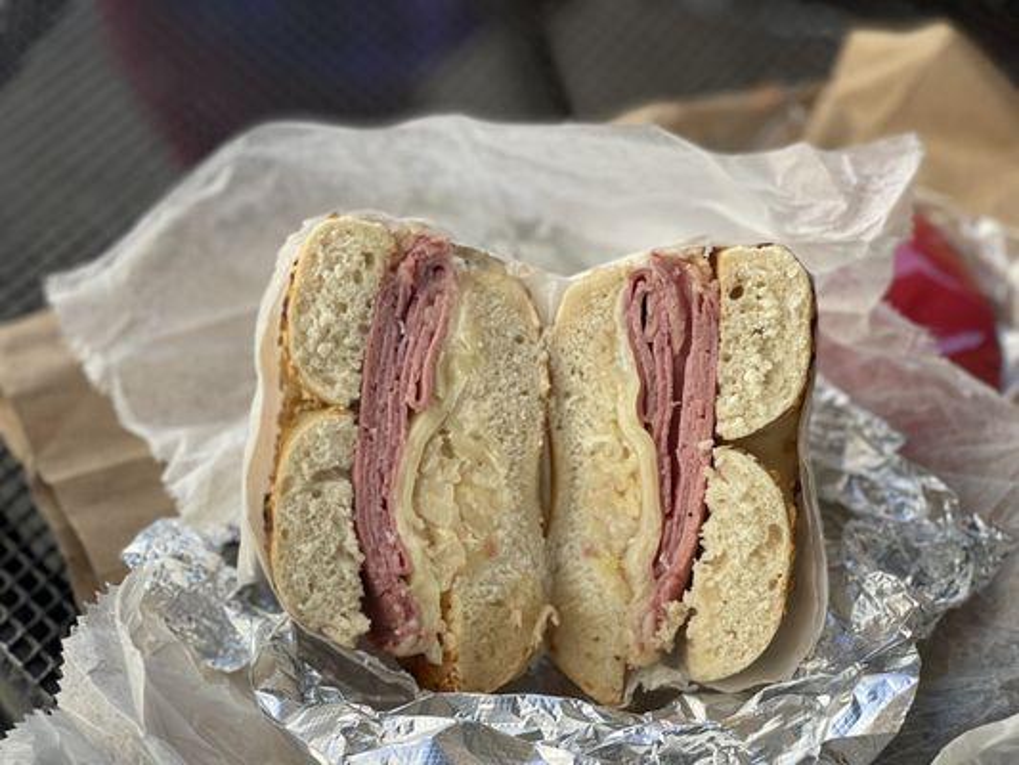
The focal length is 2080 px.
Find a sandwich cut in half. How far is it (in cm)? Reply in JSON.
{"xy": [404, 450], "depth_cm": 46.6}
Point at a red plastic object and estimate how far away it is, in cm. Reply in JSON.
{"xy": [945, 301], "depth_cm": 60.1}
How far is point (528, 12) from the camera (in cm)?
73.3
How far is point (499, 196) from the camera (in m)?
0.587
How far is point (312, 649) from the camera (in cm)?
48.3
